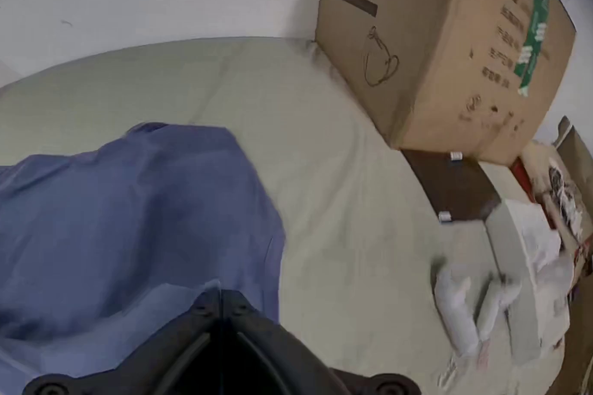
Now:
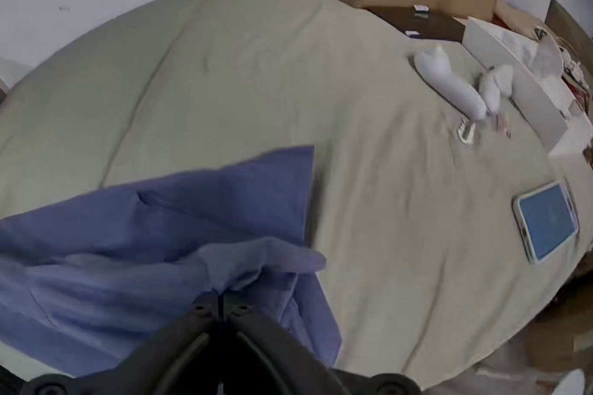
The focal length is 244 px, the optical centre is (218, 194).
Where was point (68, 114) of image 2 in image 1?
[37, 212]
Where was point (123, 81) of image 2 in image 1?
[105, 198]
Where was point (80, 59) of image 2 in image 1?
[66, 105]
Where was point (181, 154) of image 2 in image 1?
hidden
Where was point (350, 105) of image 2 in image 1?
[356, 347]
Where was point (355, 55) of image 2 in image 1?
[382, 257]
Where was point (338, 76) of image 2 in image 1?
[357, 297]
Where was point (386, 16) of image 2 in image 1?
[423, 172]
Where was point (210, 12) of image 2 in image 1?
[227, 103]
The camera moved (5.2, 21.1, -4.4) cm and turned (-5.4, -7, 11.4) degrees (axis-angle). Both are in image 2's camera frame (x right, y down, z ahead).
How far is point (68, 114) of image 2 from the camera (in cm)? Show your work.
Match in image 1: (37, 212)
Lens distortion: too large to triangulate
Depth by eye ≈ 41.4 cm
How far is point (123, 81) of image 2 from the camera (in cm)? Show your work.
Match in image 1: (105, 198)
Lens distortion: too large to triangulate
Depth by eye ≈ 40.2 cm
